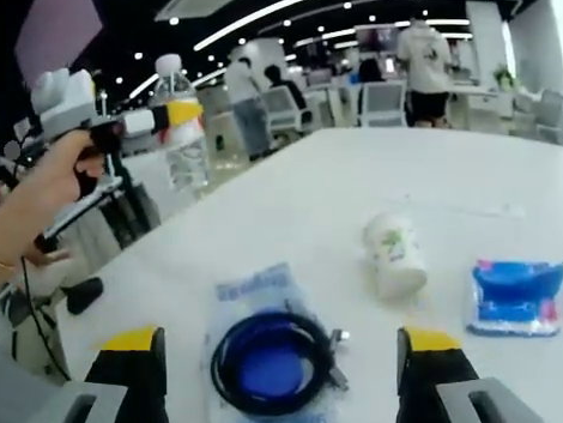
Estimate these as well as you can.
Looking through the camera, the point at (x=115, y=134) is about 0.20 metres away.
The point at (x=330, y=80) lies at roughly 3.13 metres from the camera.
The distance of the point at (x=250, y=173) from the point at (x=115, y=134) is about 0.57 metres.
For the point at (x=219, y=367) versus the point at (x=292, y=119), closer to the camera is the point at (x=219, y=367).
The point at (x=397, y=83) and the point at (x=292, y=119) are 1.24 metres apart.
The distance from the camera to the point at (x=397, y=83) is 1.92 metres.
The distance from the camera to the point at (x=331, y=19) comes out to 4.40 metres.
